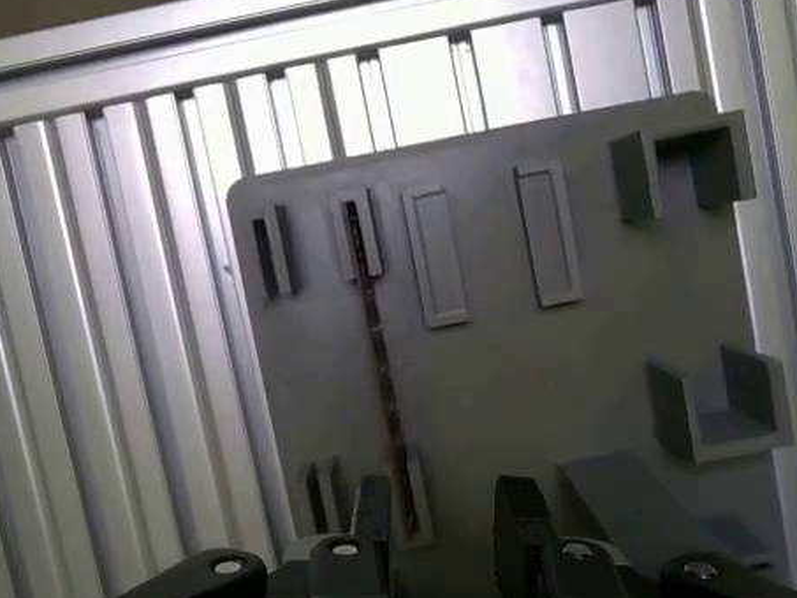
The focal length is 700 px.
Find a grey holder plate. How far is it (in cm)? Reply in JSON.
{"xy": [555, 257], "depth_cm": 28.4}
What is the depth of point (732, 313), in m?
0.291
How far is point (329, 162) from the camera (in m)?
0.287
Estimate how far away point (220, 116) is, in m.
0.295
